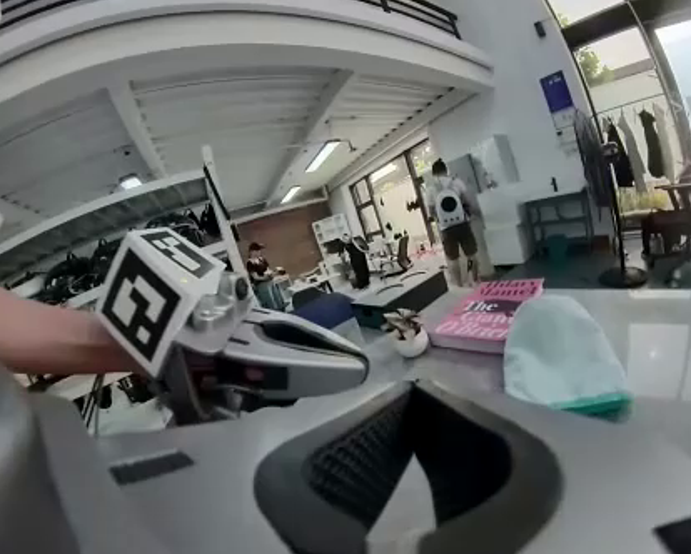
Query: how far is the surface at x=349, y=174 from the surface at x=388, y=299 in real life
Report lengths in m. No need to be exact.
Result: ~4.6 m
Query: What's the camera's distance to the surface at x=484, y=346 (m)? No need to be exact.
Result: ~0.4 m
Query: Tell me the distance from the viewpoint to the surface at x=349, y=174. Report lengths in m. No need to be exact.
Result: ~4.7 m
Query: Which of the surface at x=388, y=299 or the surface at x=573, y=251 is the shorter distance from the camera?
Result: The surface at x=388, y=299
